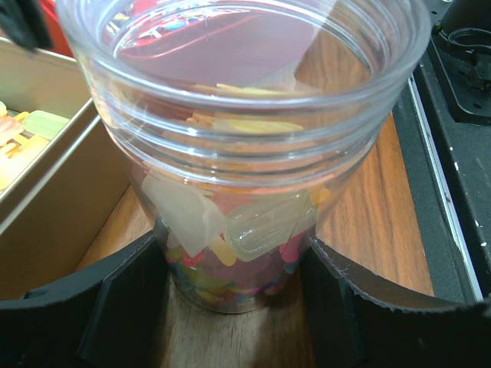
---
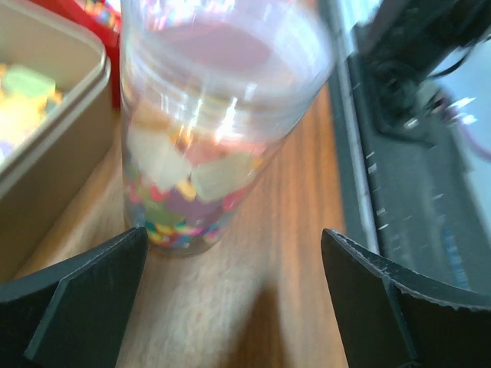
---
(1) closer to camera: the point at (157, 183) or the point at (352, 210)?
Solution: point at (157, 183)
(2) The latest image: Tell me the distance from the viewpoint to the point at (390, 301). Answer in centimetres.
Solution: 7.9
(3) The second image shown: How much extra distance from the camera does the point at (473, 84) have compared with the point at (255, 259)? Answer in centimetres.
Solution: 24.0
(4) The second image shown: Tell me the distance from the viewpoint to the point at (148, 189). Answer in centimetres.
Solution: 11.7
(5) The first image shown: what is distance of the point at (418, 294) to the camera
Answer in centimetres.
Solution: 7.5
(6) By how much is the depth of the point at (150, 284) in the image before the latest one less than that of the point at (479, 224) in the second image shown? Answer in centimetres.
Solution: 14.9
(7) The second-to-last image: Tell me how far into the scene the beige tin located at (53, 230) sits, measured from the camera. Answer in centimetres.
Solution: 12.0
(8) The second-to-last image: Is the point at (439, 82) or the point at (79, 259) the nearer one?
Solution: point at (79, 259)
